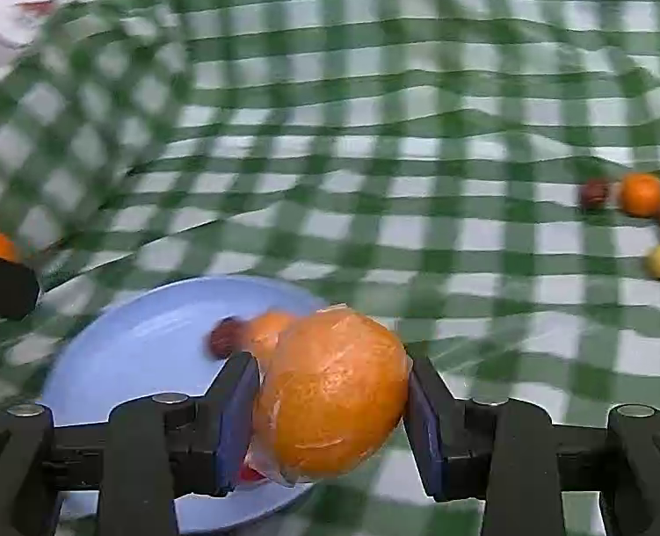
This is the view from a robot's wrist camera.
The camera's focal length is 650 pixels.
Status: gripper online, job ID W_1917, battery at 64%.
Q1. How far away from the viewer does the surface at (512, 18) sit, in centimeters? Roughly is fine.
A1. 59 cm.

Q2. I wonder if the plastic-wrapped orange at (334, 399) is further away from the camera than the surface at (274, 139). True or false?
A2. False.

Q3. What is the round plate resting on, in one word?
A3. Tablecloth

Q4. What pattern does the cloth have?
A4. The cloth has a checked gingham pattern.

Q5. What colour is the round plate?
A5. The plate is light blue.

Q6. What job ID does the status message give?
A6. Job ID W_1917

